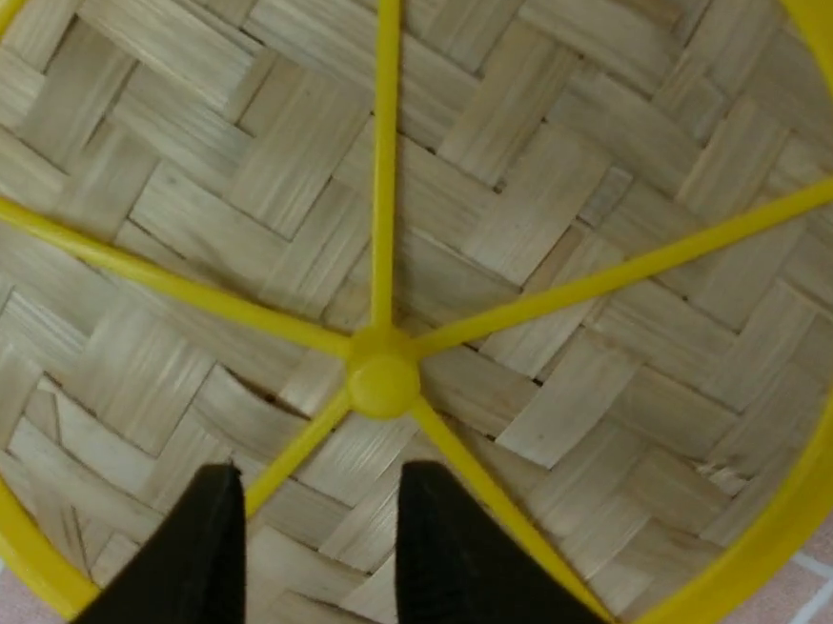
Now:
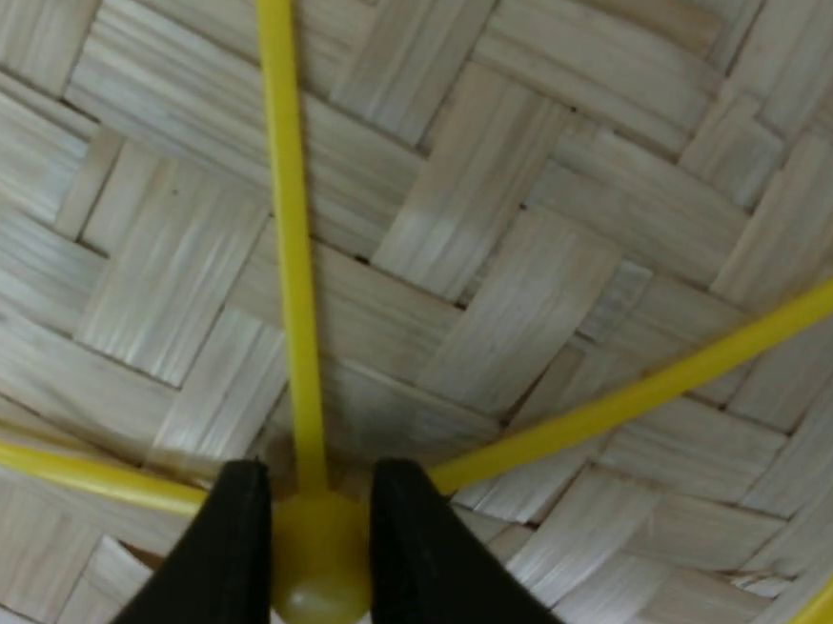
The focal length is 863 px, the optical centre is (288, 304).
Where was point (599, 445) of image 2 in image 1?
[594, 315]
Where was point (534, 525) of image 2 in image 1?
[539, 381]
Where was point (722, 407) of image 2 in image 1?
[685, 298]
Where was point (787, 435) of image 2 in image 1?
[736, 334]
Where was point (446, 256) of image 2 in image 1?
[489, 154]
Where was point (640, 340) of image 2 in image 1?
[624, 230]
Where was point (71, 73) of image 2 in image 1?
[250, 11]
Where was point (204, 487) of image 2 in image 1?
[297, 319]
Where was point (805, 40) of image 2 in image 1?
[739, 30]
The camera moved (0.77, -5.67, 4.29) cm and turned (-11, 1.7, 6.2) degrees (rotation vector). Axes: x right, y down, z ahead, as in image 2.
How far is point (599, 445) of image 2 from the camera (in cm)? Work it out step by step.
Match in image 1: (594, 315)
Lens distortion: small
Corrected for the turn = (594, 315) rotated by (11, -1.7, -6.2) degrees = (562, 116)
Shift in y = 116 - 445 = -329 px
Pixels from centre = 116 - 304 = -188 px
Depth = (focal length * move down - pixels from centre * move ahead) / shift = (863 * (-5.67) - (-188) * 4.29) / (-329) = (-4893.21 - (-806.52)) / (-329) = -4086.69 / (-329) = 12.4 cm
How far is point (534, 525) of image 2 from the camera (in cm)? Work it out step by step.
Match in image 1: (539, 381)
Lens distortion: small
Corrected for the turn = (539, 381) rotated by (11, -1.7, -6.2) degrees = (510, 189)
Shift in y = 189 - 525 = -336 px
Pixels from centre = 189 - 304 = -115 px
Depth = (focal length * move down - pixels from centre * move ahead) / shift = (863 * (-5.67) - (-115) * 4.29) / (-336) = (-4893.21 - (-493.35)) / (-336) = -4399.86 / (-336) = 13.1 cm
